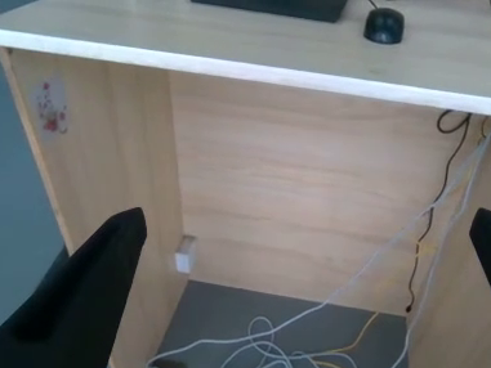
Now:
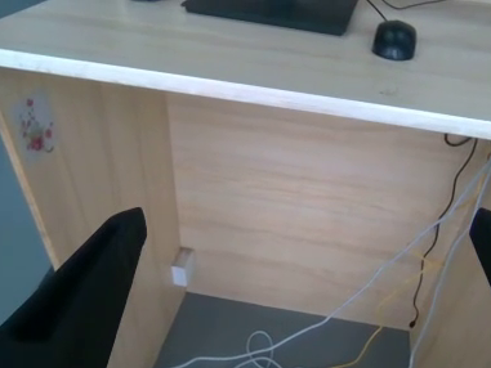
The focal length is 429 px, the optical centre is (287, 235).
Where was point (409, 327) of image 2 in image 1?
[405, 312]
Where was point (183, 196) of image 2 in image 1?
[186, 184]
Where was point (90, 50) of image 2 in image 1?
[105, 34]
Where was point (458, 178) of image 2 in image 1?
[450, 164]
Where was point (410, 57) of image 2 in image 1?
[398, 41]
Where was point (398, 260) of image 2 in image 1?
[394, 245]
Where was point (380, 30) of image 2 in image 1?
[371, 16]
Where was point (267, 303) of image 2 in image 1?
[267, 289]
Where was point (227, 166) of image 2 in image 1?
[228, 154]
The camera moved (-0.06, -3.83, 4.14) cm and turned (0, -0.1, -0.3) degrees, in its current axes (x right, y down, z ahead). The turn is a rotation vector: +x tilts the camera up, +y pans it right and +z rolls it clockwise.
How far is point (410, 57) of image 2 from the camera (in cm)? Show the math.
In image 1: (398, 41)
Lens distortion: small
With the camera's turn undone = (398, 41) rotated by (0, 0.1, 0.3) degrees = (400, 41)
Shift in y = 41 − 57 = -16 px
Pixels from centre = 41 − 235 = -194 px
Depth = (focal length × move down − pixels from centre × move ahead) ÷ shift = (429 × (-3.83) − (-194) × 4.14) ÷ (-16) = (-1643.07 − (-803.16)) ÷ (-16) = -839.91 ÷ (-16) = 52.5 cm
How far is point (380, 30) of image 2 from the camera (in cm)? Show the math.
In image 1: (371, 16)
Lens distortion: small
With the camera's turn undone = (371, 16) rotated by (0, 0.1, 0.3) degrees = (373, 16)
Shift in y = 16 − 30 = -14 px
Pixels from centre = 16 − 235 = -219 px
Depth = (focal length × move down − pixels from centre × move ahead) ÷ shift = (429 × (-3.83) − (-219) × 4.14) ÷ (-14) = (-1643.07 − (-906.66)) ÷ (-14) = -736.41 ÷ (-14) = 52.6 cm
